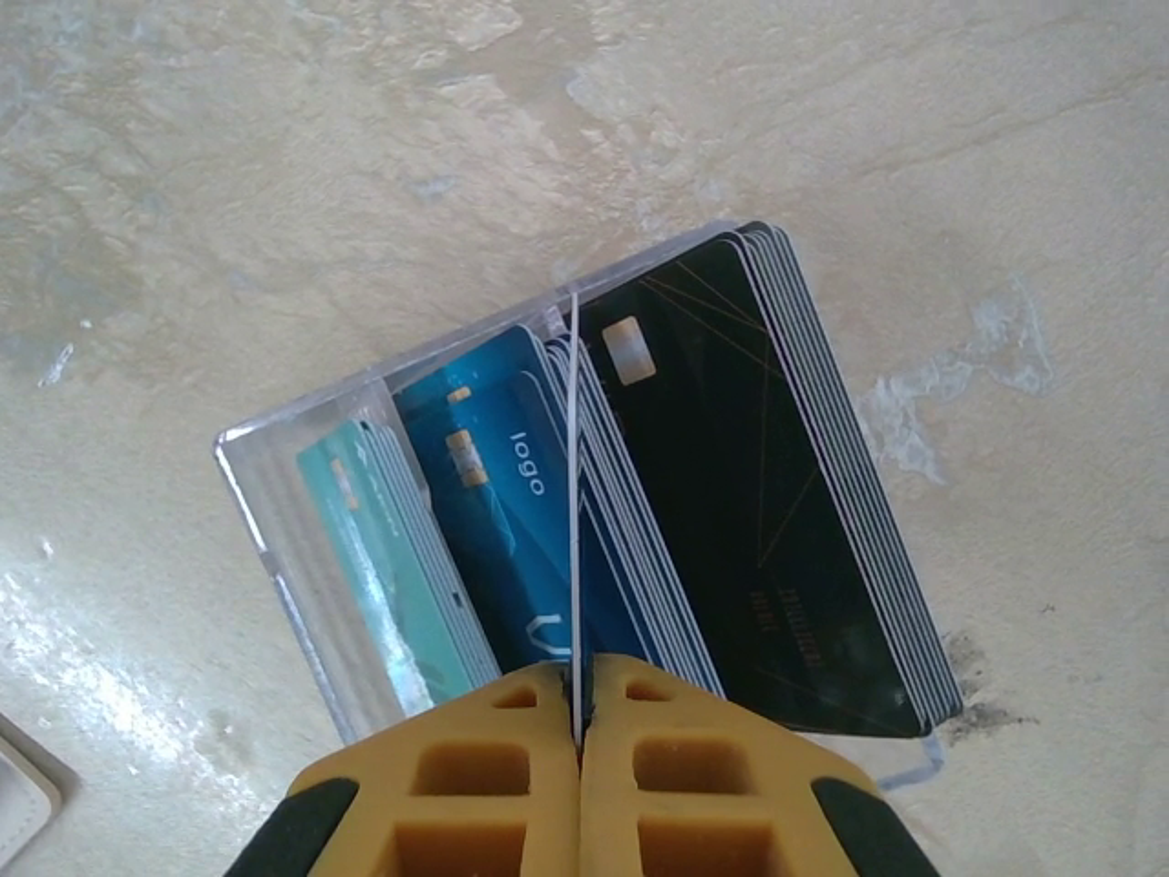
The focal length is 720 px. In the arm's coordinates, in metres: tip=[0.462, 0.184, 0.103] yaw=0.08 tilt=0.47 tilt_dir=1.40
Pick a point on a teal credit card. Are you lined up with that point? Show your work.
Teal credit card: at (441, 676)
Where the gripper would land: (566, 634)
Error right in the picture ≈ -0.022 m
Error up in the picture ≈ -0.013 m
Picture right, in the arm's axes = (cos(yaw), sin(yaw)) = (cos(0.08), sin(0.08)) = (0.997, 0.080)
Picture up, in the arm's axes = (-sin(yaw), cos(yaw)) = (-0.080, 0.997)
Move = error right × picture right + error up × picture up = -0.022 × (0.997, 0.080) + (-0.013) × (-0.080, 0.997) = (-0.021, -0.015) m
Goal = tip + move = (0.462, 0.184) + (-0.021, -0.015) = (0.441, 0.169) m
Distance to move = √((-0.021)² + (-0.015)²) = 0.026 m
Lined up (within 0.02 m)? 0.026 ≥ 0.02, so no
